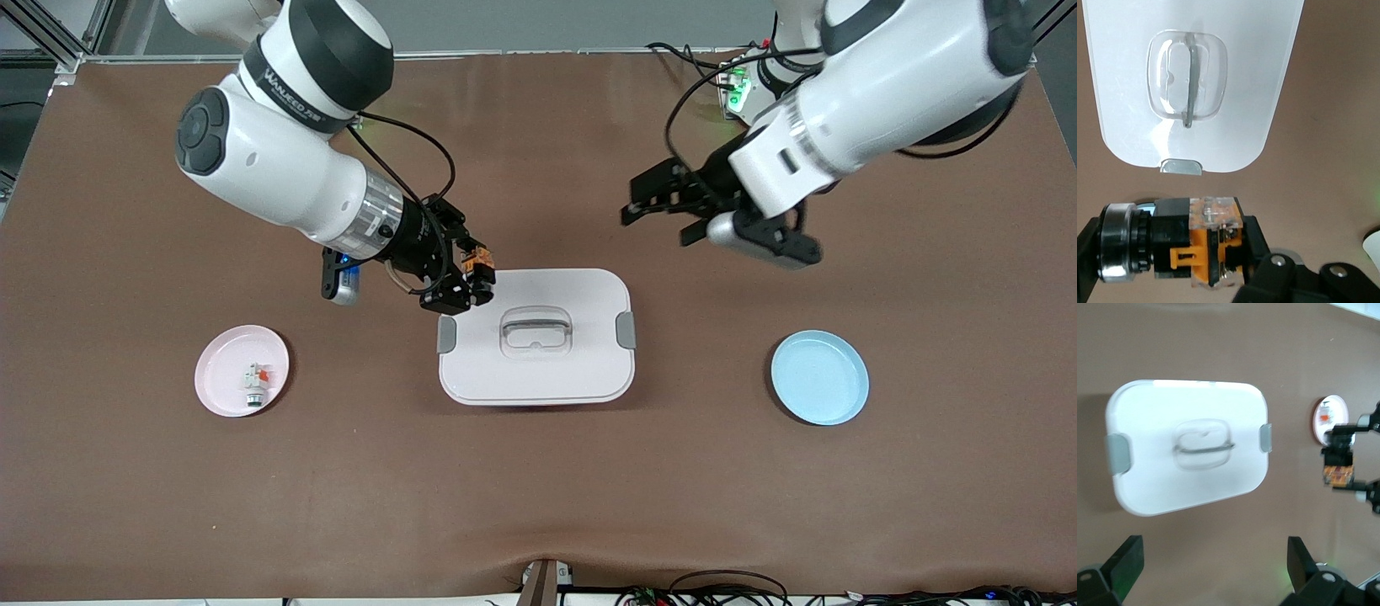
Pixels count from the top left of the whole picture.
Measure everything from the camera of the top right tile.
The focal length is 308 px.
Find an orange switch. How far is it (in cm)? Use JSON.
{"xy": [1196, 244], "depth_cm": 13.6}
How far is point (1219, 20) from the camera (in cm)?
33.4
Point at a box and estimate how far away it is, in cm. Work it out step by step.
Location: (1191, 27)
Edges: (1088, 48), (1291, 51)
Size in pixels = √((1291 − 1088)² + (51 − 48)²) = 203 px
Physical size ≈ 23.8 cm
Depth = focal length × physical size / size in pixels = 308 × 23.8 / 203 = 36.1 cm
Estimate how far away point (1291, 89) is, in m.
0.56
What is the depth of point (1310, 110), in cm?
58.8
